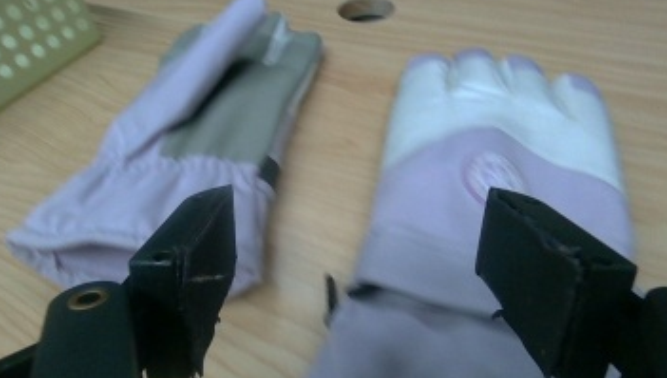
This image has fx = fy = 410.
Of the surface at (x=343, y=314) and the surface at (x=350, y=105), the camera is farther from the surface at (x=350, y=105).
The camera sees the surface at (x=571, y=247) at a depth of 0.07 metres.
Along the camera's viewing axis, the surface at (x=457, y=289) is 0.14 metres out.
